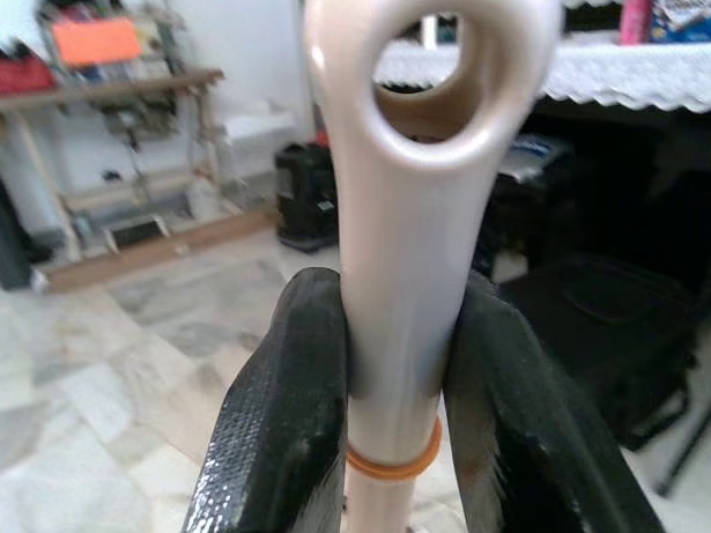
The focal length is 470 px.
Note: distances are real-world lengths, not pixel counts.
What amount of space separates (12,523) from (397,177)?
123.2cm

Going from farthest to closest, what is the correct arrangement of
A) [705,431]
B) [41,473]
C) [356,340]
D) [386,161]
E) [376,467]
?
[41,473]
[705,431]
[376,467]
[356,340]
[386,161]

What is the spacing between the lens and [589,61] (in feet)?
3.231

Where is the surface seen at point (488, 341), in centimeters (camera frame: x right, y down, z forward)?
(2.0, 1.2, 7.2)

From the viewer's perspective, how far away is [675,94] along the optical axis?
89.3 cm

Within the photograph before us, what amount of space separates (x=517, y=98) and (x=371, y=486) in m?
0.092

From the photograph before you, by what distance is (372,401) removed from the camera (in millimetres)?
89

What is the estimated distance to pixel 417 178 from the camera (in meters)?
0.060

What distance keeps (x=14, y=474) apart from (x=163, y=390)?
0.340 m

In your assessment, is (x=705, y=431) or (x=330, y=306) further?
(x=705, y=431)

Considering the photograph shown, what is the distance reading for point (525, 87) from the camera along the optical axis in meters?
0.060

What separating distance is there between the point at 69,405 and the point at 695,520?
139.2 cm

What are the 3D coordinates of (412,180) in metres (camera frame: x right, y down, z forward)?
(0.007, -0.011, 0.060)

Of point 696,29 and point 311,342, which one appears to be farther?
point 696,29

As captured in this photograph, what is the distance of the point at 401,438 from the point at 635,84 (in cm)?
108.0

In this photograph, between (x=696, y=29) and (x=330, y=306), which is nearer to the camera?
(x=330, y=306)

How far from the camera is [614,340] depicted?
0.903 metres

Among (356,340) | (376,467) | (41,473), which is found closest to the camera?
(356,340)

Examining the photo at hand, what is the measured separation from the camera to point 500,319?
7.6 centimetres

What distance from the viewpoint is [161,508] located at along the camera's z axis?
37.12 inches

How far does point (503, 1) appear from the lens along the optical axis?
5.9 cm

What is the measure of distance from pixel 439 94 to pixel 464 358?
0.041 m

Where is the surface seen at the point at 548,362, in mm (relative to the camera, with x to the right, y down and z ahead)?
(28, 14, 68)
